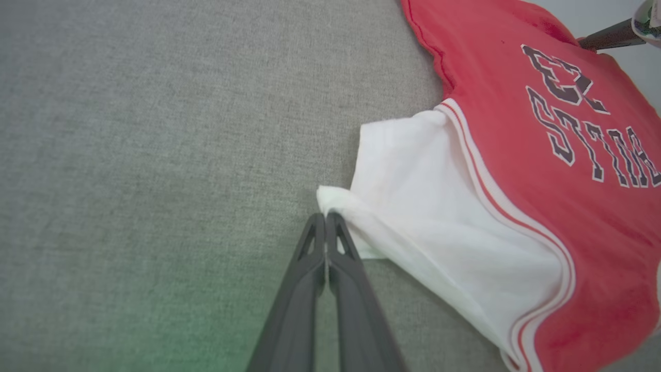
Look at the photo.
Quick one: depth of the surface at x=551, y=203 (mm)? Approximately 145 mm.
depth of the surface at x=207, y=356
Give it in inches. Somewhere near 3.7 in.
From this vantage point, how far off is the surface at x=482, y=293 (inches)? I'd estimate 4.6 in.
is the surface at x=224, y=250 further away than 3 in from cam Yes.
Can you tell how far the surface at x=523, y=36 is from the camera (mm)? 236 mm.
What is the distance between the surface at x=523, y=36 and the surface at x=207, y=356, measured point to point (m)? My estimate is 0.342 m.
